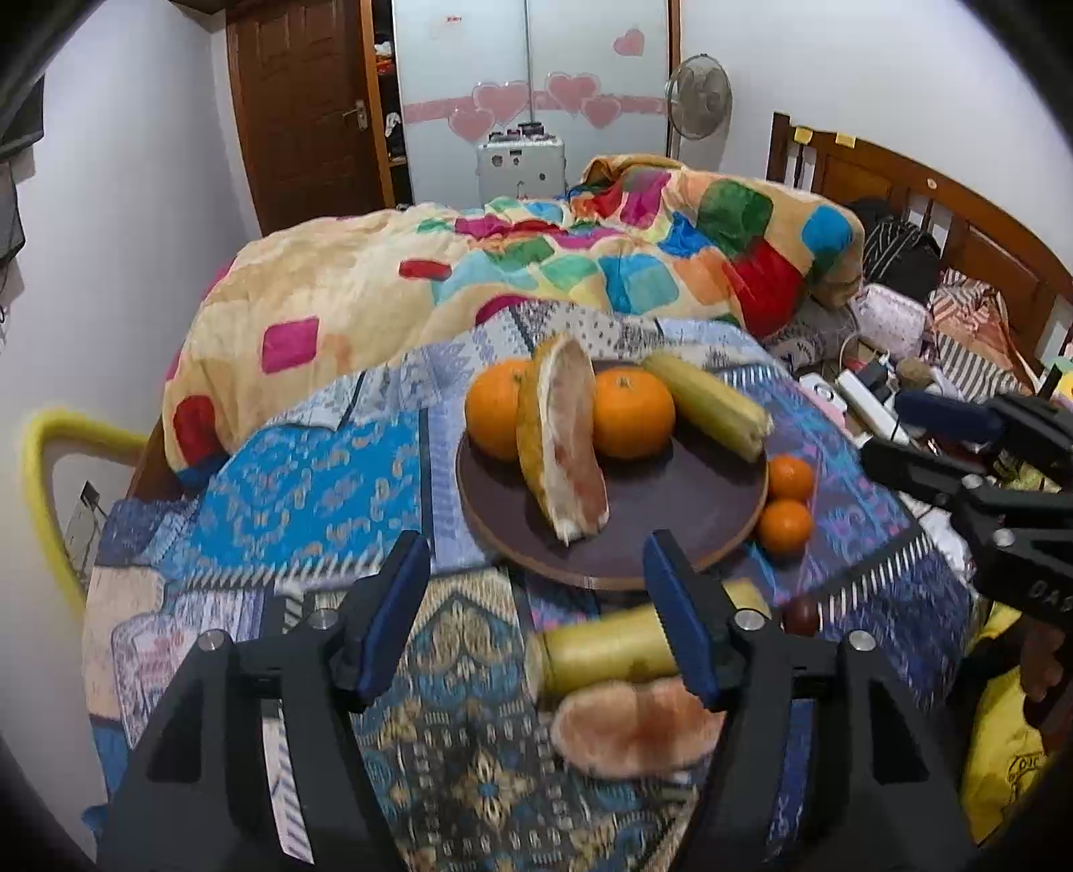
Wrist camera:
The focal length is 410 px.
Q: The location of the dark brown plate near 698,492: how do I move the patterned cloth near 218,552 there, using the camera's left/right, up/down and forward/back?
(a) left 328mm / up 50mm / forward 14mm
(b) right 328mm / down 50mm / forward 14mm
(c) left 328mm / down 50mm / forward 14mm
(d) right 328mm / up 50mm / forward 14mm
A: (d) right 328mm / up 50mm / forward 14mm
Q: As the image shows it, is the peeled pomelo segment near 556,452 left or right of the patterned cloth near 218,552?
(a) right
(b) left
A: (a) right
